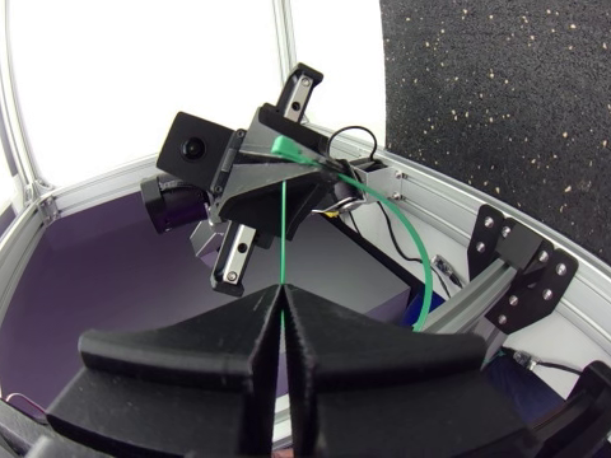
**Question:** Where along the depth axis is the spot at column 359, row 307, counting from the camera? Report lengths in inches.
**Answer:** Roughly 61.9 in.

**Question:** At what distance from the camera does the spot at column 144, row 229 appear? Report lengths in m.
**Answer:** Roughly 2.439 m.

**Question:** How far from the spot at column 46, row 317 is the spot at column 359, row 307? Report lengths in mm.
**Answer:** Roughly 2281 mm.

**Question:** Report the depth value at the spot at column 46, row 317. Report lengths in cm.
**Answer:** Roughly 146.9 cm.

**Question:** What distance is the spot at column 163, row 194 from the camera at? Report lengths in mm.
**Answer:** Roughly 230 mm.

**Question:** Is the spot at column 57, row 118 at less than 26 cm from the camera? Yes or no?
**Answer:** No.

